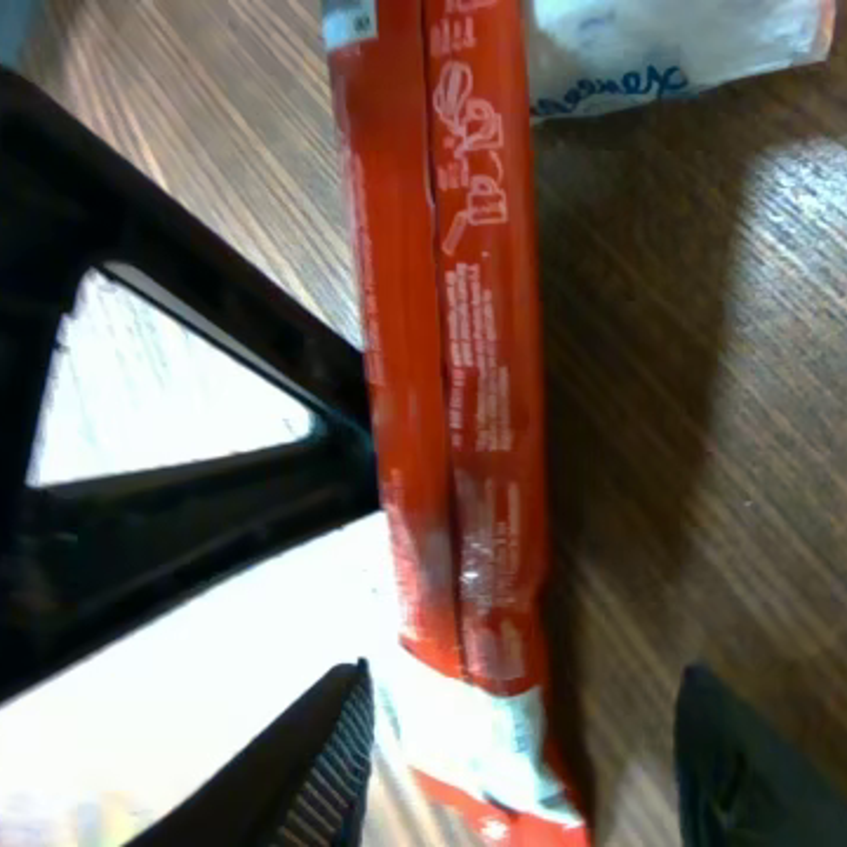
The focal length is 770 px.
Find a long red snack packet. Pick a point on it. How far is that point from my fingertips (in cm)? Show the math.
Where the fingertips would meet: pixel (520, 701), depth: about 9.5 cm
Long red snack packet: pixel (427, 55), depth: about 8.7 cm
Forward = object depth - fingertip depth = 8.7 - 9.5 = -0.8 cm
Right of the fingertips: about -1.1 cm
Down from the fingertips: about -7.7 cm
Total distance = sqrt(forward^2 + right^2 + down^2) = sqrt((-0.8)^2 + (-1.1)^2 + (-7.7)^2) = 7.8 cm
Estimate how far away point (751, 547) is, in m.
0.10
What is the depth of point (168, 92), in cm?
18.9
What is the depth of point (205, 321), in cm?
8.8
